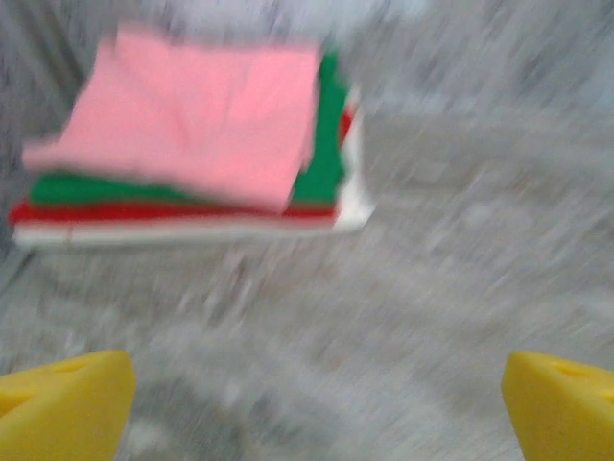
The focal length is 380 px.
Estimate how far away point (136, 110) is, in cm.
33.2
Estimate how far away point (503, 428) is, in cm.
20.8
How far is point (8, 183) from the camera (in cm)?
37.3
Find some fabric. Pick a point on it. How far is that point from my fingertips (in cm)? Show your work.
Where the fingertips would meet: at (317, 372), depth ≈ 9.3 cm
Fabric: at (214, 122), depth ≈ 32.7 cm
Ahead = object depth - fingertip depth = 32.7 - 9.3 = 23.4 cm
Right of the fingertips ≈ -8.6 cm
Down from the fingertips ≈ -13.0 cm
Total distance = √(ahead² + right² + down²) = √(23.4² + (-8.6)² + (-13.0)²) = 28.1 cm
